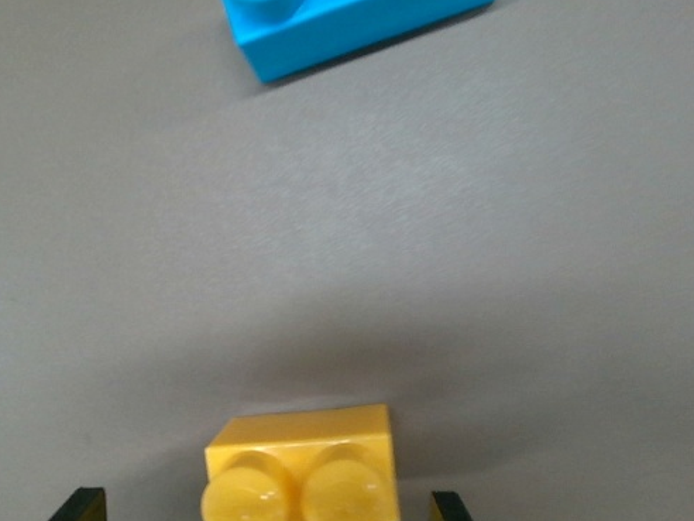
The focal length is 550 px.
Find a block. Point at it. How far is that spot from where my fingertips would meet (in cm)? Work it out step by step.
Where the fingertips would meet: pixel (270, 502), depth: about 16.4 cm
Block: pixel (292, 472), depth: about 17.8 cm
Forward = object depth - fingertip depth = 17.8 - 16.4 = 1.4 cm
Right of the fingertips: about 0.6 cm
Down from the fingertips: about -0.5 cm
Distance = sqrt(forward^2 + right^2 + down^2) = sqrt(1.4^2 + 0.6^2 + (-0.5)^2) = 1.6 cm
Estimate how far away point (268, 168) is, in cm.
21.3
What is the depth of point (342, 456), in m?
0.170
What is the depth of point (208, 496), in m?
0.168
